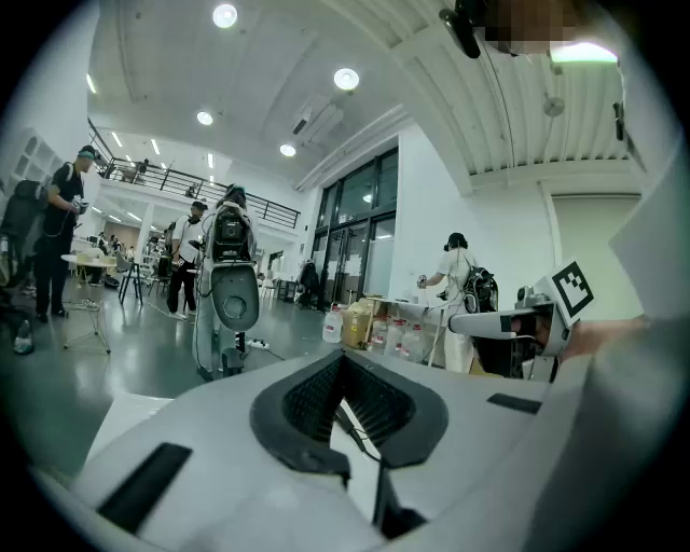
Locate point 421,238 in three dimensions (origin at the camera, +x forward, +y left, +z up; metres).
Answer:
(2.518, -1.288, 0.528)

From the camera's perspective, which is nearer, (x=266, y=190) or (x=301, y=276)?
(x=301, y=276)

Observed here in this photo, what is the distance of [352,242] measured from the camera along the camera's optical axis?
177.45 inches

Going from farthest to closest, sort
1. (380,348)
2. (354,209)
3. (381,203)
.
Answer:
(354,209) > (381,203) > (380,348)

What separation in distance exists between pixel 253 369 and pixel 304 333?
1.377 meters

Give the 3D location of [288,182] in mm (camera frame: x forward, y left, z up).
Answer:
(6539, 2498, 3955)

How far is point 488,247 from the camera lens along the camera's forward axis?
1.729 meters

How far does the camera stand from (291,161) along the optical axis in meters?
5.701

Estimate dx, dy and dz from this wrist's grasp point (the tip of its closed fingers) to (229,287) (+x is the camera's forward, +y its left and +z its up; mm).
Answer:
(872, 806, -65)

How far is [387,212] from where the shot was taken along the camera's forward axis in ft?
11.667

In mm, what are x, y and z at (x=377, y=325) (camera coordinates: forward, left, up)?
(2221, -488, -789)

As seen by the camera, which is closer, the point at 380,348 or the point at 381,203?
the point at 380,348

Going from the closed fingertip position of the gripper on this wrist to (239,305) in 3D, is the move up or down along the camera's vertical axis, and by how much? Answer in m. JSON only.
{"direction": "down", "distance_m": 0.196}

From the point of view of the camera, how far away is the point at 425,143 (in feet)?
8.718

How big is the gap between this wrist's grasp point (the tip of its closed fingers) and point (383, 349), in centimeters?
228.2

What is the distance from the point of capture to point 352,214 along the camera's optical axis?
4.863 metres

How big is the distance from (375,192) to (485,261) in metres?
3.255

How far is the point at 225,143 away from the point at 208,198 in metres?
2.302

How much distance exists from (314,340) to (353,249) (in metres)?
2.753

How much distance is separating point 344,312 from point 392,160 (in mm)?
4245

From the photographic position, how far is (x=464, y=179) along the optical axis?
5.794 ft

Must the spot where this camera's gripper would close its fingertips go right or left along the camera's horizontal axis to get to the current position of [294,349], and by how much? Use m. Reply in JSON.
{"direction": "left", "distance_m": 0.614}

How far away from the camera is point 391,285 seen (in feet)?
9.141

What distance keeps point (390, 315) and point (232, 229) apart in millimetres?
2428

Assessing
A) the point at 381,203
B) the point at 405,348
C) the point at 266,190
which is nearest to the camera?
the point at 405,348

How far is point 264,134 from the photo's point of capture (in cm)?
440.9

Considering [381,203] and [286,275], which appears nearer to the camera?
[381,203]
